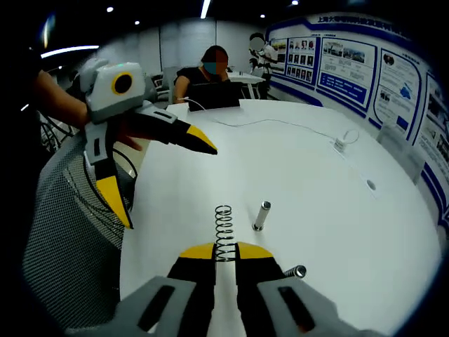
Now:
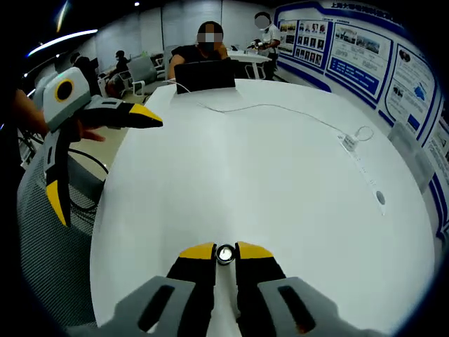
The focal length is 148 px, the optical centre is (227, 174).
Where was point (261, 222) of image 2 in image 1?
[280, 200]
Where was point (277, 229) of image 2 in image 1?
[293, 205]
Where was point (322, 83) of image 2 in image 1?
[314, 99]
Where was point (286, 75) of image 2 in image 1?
[279, 94]
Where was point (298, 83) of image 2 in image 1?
[291, 100]
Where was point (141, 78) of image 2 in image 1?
hidden
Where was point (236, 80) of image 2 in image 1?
[240, 100]
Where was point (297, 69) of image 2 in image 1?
[289, 87]
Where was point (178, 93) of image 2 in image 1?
[191, 110]
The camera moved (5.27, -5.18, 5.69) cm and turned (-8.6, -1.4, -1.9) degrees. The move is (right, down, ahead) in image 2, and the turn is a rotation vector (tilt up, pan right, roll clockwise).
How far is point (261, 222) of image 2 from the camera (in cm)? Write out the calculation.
In image 1: (280, 200)
Lens distortion: small
Corrected for the turn = (280, 200) rotated by (8.6, 1.4, 1.9) degrees = (283, 179)
Parallax in y = 179 − 222 = -43 px
Pixels from centre = 179 − 174 = 5 px
Depth = (focal length × move down − pixels from centre × move ahead) / parallax = (148 × (-5.18) − 5 × 5.69) / (-43) = (-766.64 − 28.45) / (-43) = -795.09 / (-43) = 18.5 cm
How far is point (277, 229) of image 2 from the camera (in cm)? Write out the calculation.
In image 1: (293, 205)
Lens distortion: too large to triangulate
Depth by eye ≈ 18.1 cm
